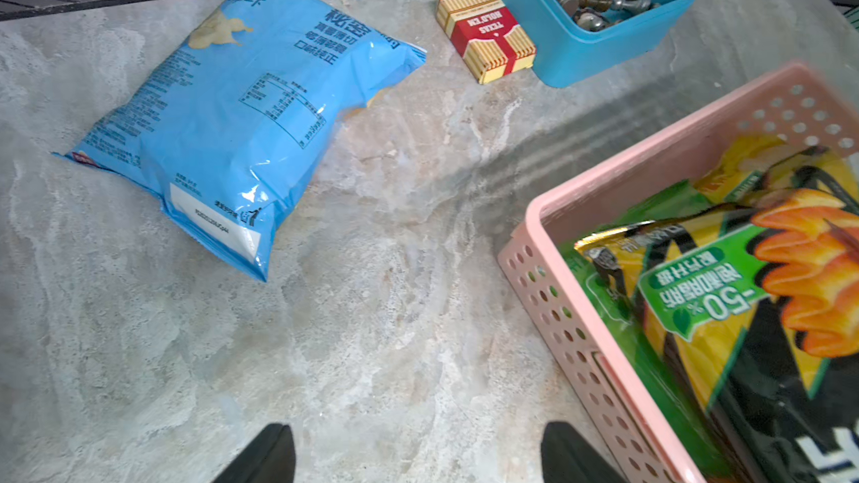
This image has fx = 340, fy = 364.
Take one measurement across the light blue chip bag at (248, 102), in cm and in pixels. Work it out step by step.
Actual size ≈ 18.0 cm
Opposite edges: (167, 214), (323, 2)
Size in pixels = √((323 − 167)² + (214 − 2)²) = 263 px
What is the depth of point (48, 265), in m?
0.230
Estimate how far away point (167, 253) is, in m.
0.245
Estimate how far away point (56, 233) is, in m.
0.237
